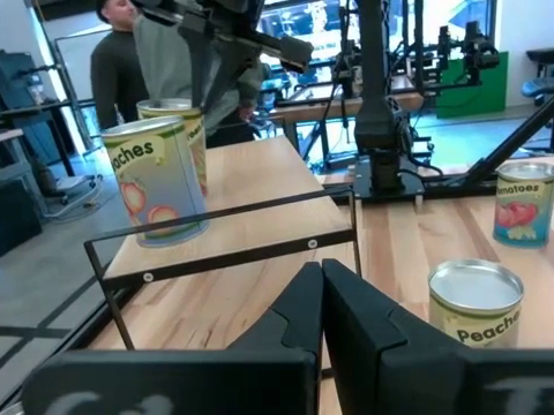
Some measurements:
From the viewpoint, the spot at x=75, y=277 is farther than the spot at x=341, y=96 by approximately 361 mm.
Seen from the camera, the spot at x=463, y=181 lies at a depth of 649 mm.
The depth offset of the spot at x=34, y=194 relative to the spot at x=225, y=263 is 2999 mm.
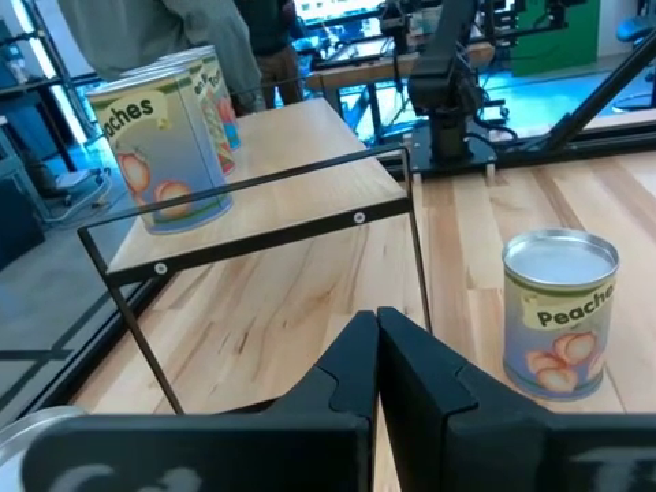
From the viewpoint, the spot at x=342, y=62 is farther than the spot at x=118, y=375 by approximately 1501 mm.
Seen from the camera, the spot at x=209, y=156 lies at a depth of 300 mm.
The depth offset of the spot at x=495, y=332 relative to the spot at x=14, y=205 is -2527 mm.
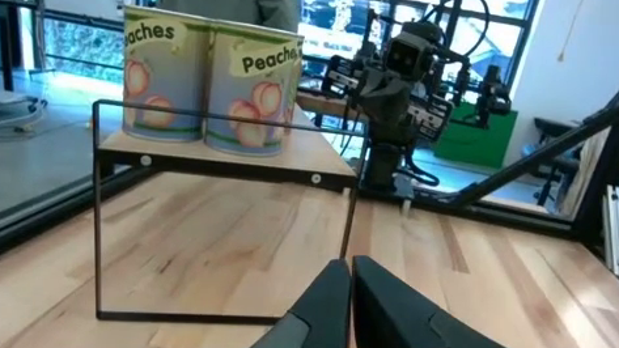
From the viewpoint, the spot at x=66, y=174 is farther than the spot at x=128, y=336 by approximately 2289 mm.
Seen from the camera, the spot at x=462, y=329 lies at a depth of 67 mm.
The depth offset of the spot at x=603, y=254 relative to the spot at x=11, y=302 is 335 mm.
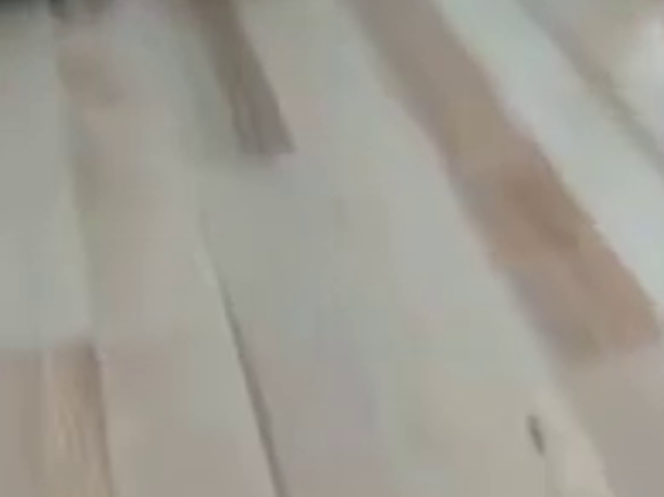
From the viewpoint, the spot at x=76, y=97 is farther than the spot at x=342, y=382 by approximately 162 mm.
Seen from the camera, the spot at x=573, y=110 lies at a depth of 457 mm.
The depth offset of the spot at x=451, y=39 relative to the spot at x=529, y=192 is 100 mm.
